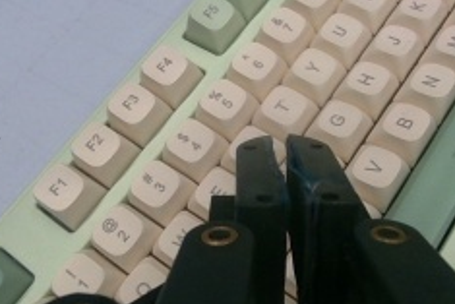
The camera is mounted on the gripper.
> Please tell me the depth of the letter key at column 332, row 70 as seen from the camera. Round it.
About 6 in.
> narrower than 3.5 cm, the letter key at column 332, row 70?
Yep.
